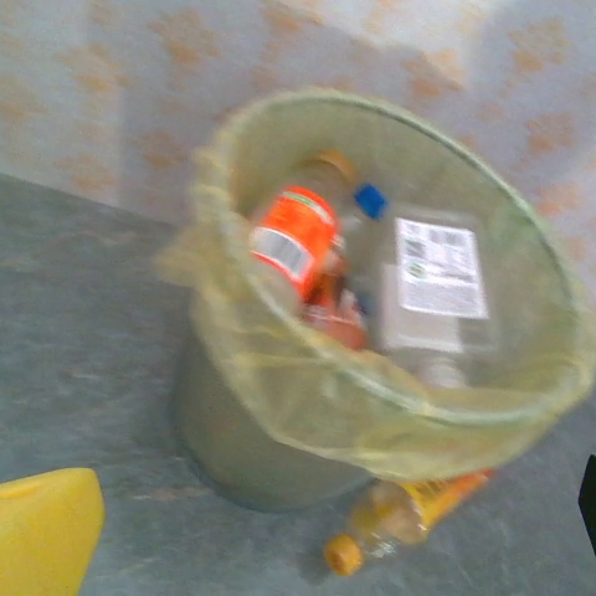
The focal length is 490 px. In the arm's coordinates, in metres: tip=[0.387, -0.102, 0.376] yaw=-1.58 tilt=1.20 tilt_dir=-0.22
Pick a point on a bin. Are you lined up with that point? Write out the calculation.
Bin: at (252, 471)
Where the gripper would land if it went straight down: below the picture
Offset right in the picture ≈ 0.065 m
Offset up in the picture ≈ 0.104 m
Picture right, in the arm's axes = (cos(yaw), sin(yaw)) = (cos(-1.58), sin(-1.58)) = (-0.009, -1.000)
Picture up, in the arm's axes = (-sin(yaw), cos(yaw)) = (1.000, -0.009)
Move = offset right * picture right + offset up * picture up = 0.065 * (-0.009, -1.000) + 0.104 * (1.000, -0.009) = (0.103, -0.066) m
Target = tip + move = (0.387, -0.102) + (0.103, -0.066) = (0.490, -0.168) m
Distance to move = sqrt(0.103^2 + (-0.066)^2) = 0.122 m
Lined up (within 0.02 m)? 0.122 >= 0.02, so no
